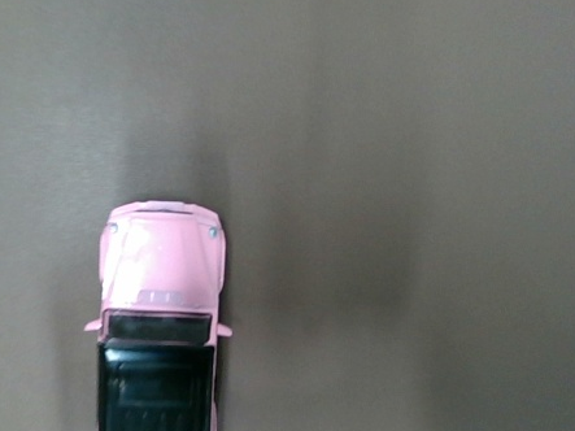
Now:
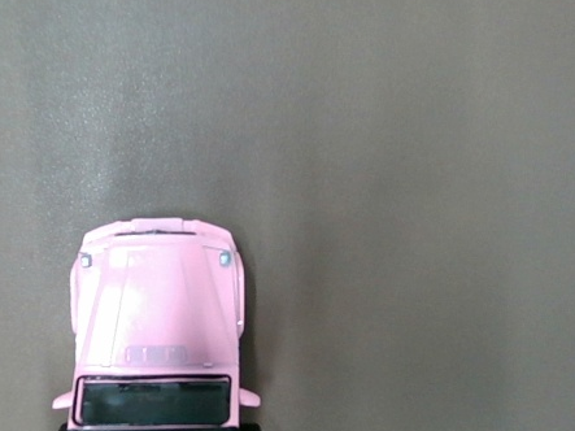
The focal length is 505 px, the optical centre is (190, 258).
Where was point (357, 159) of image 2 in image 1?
out of view
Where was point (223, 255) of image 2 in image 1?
moved
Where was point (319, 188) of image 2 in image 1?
out of view
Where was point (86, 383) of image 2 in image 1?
moved
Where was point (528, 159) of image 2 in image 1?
out of view
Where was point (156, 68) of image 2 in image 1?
out of view
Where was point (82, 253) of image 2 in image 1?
moved
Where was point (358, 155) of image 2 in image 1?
out of view
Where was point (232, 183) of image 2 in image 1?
out of view
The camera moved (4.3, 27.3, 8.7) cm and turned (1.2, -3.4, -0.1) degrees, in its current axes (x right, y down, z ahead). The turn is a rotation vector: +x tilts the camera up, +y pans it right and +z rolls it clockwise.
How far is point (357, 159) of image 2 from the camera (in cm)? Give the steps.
Same point in image 1: out of view, so can't triangulate
Depth by eye ≈ 16.1 cm
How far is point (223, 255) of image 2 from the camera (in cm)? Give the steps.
Same point in image 1: it moved, so can't triangulate
Depth by eye ≈ 14.5 cm
